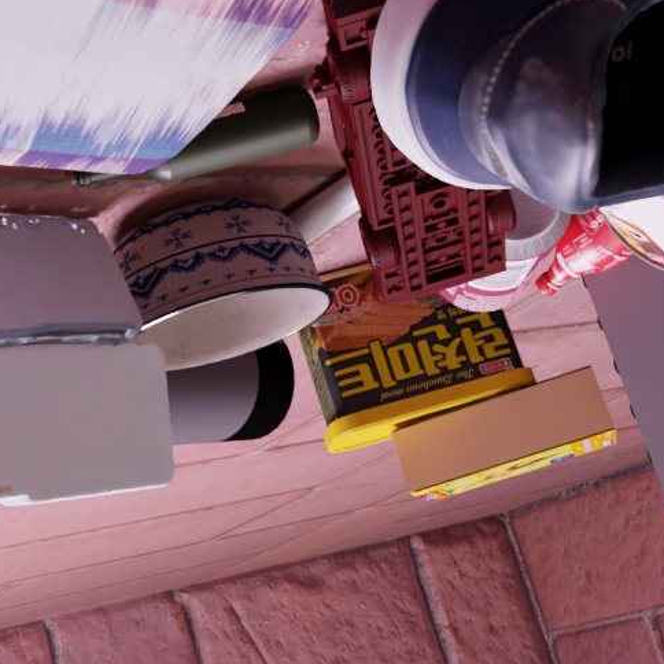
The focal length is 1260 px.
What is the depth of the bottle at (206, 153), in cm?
51.7
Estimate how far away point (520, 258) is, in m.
0.657
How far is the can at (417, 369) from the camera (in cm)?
80.3
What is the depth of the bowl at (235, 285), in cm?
63.1
